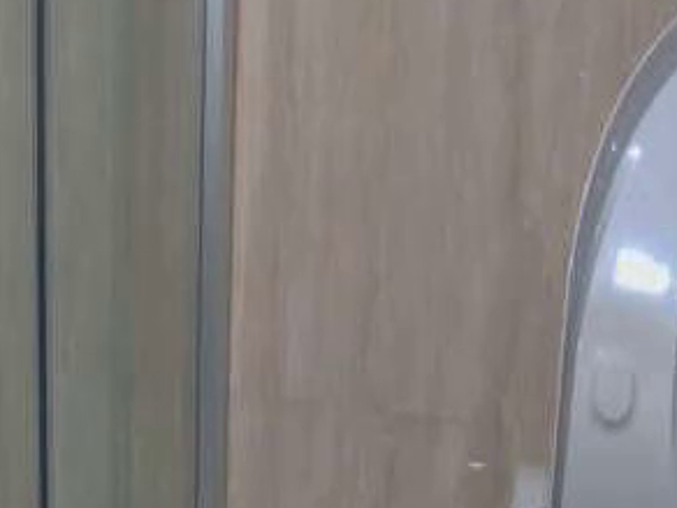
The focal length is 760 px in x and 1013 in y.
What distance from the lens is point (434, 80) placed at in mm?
928

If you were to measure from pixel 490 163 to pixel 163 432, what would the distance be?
465 mm

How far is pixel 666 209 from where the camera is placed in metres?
0.61

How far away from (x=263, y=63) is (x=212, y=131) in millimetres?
92

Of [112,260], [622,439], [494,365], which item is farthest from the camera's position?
[494,365]

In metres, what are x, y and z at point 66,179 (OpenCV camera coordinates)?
(-0.222, -0.044, 0.618)

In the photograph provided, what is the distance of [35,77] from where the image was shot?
572 millimetres

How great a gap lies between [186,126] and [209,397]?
261 mm

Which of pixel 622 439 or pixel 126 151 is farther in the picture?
pixel 126 151

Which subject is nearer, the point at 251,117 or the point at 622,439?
the point at 622,439

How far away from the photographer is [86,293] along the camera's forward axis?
0.68m

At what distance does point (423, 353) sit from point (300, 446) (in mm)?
182

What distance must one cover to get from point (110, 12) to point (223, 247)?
312 millimetres

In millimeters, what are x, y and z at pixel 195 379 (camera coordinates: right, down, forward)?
(-187, 122, 960)

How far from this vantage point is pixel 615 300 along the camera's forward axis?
23.68 inches

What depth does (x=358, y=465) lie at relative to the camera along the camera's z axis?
3.071 ft

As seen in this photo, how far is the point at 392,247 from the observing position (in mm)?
935

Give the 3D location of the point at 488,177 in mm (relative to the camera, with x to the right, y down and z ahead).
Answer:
(178, -68, 915)

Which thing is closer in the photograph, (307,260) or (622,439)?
(622,439)

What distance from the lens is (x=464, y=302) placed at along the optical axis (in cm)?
91.8

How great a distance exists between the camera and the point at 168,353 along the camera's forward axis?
0.90m

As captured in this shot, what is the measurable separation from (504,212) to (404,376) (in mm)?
195

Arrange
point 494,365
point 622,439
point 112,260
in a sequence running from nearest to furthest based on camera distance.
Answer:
1. point 622,439
2. point 112,260
3. point 494,365
